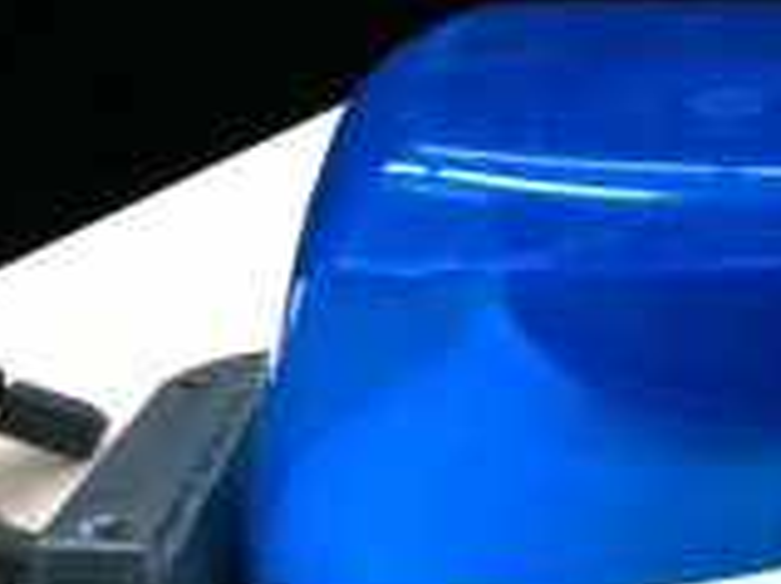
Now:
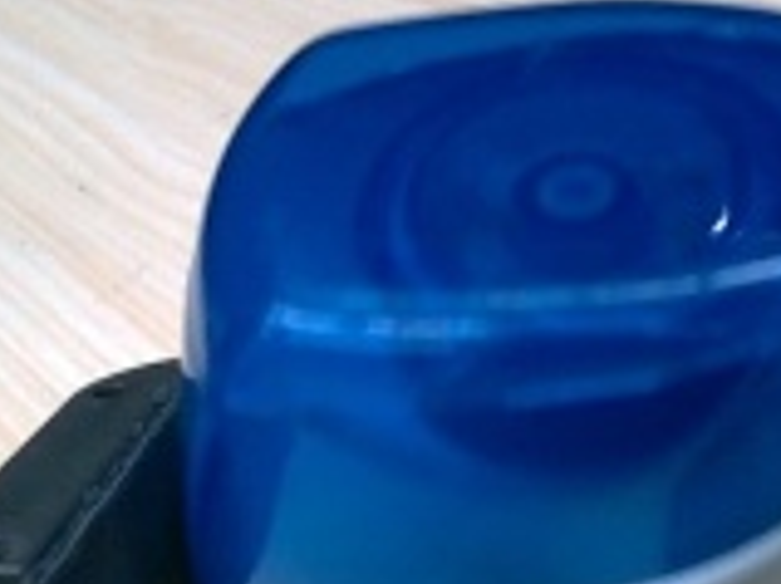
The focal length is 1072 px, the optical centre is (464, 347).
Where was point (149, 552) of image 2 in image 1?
on the gripper
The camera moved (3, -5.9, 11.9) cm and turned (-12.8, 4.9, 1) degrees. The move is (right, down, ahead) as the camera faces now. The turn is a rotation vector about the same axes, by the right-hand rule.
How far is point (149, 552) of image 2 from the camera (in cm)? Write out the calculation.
In image 1: it moves with the camera, so can't triangulate
Depth by eye ≈ 7.9 cm
